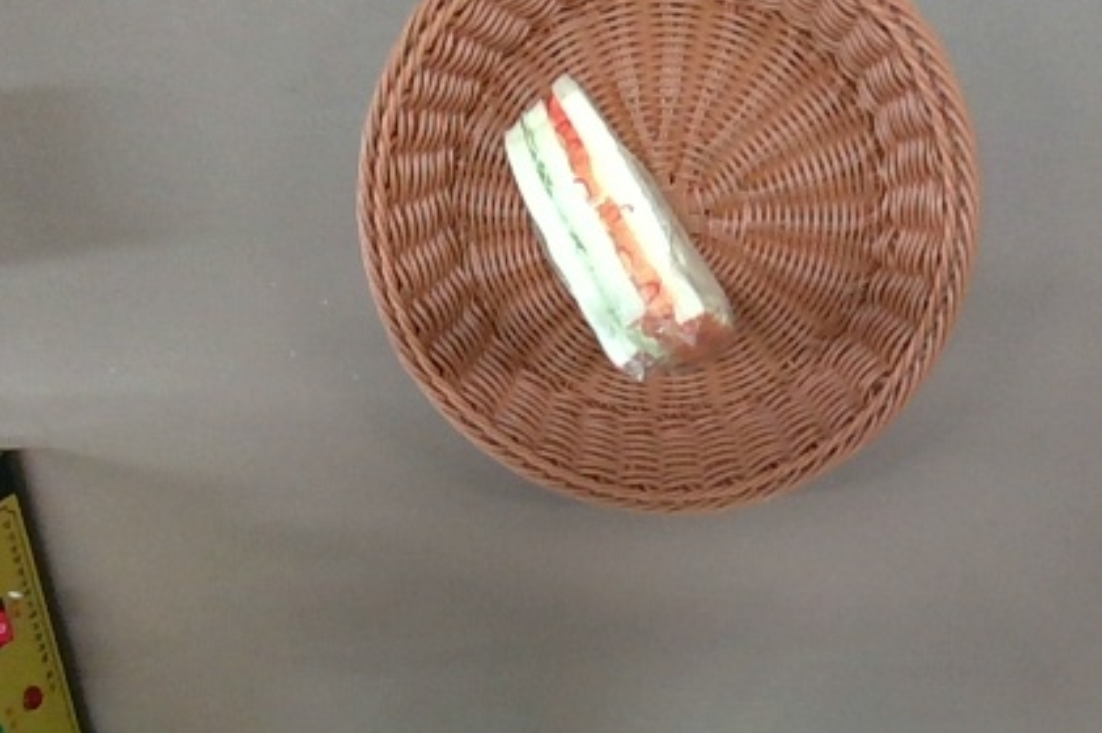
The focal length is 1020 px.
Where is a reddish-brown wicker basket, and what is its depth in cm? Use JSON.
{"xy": [744, 51], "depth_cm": 48.9}
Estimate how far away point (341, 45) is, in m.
0.506
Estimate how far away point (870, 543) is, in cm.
59.3
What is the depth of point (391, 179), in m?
0.478
